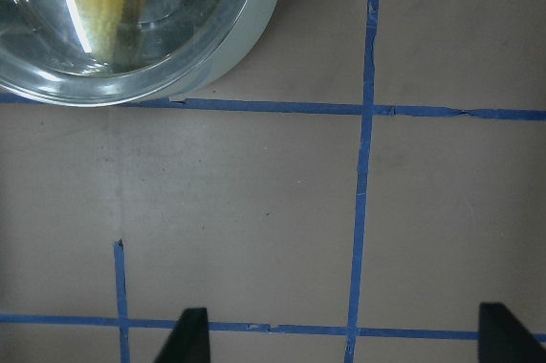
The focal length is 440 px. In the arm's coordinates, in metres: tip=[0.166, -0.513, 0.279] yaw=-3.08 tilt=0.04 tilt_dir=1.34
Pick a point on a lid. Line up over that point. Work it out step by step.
Lid: at (105, 25)
Where the gripper would land: (323, 171)
Offset right in the picture ≈ -0.163 m
Offset up in the picture ≈ 0.131 m
Picture right, in the arm's axes = (cos(yaw), sin(yaw)) = (cos(-3.08), sin(-3.08)) = (-0.998, -0.062)
Picture up, in the arm's axes = (-sin(yaw), cos(yaw)) = (0.062, -0.998)
Move = offset right * picture right + offset up * picture up = -0.163 * (-0.998, -0.062) + 0.131 * (0.062, -0.998) = (0.171, -0.121) m
New position = tip + move = (0.166, -0.513) + (0.171, -0.121) = (0.337, -0.634) m
Distance to move = sqrt(0.171^2 + (-0.121)^2) = 0.209 m
Lined up already (within 0.02 m)? 0.209 >= 0.02, so no
